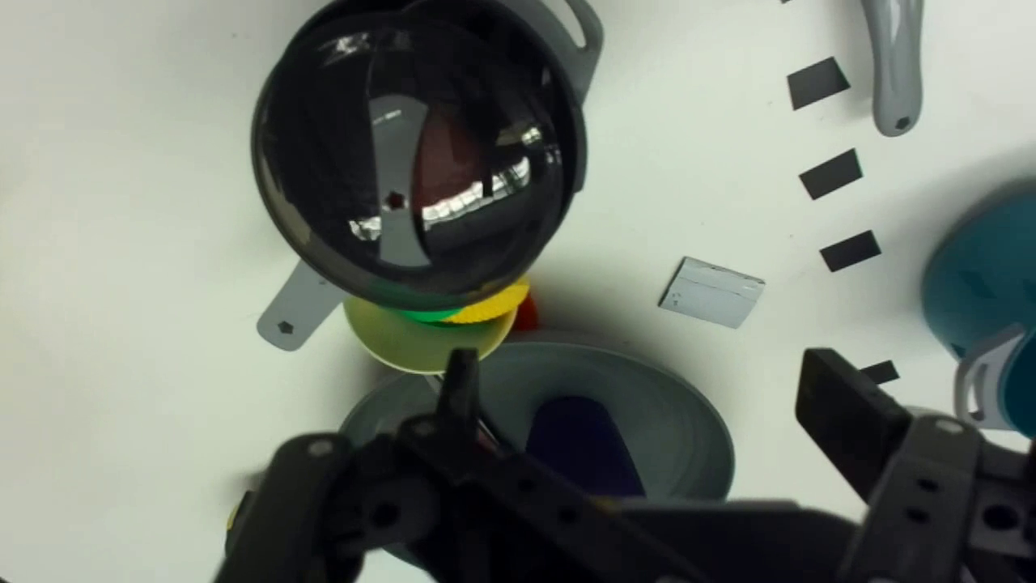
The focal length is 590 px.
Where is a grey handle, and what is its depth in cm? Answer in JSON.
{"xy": [311, 296], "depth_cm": 26.5}
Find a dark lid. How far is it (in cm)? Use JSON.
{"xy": [408, 155], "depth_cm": 19.9}
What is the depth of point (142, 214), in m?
0.32
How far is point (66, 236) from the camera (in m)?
0.33
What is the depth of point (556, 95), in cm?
19.5
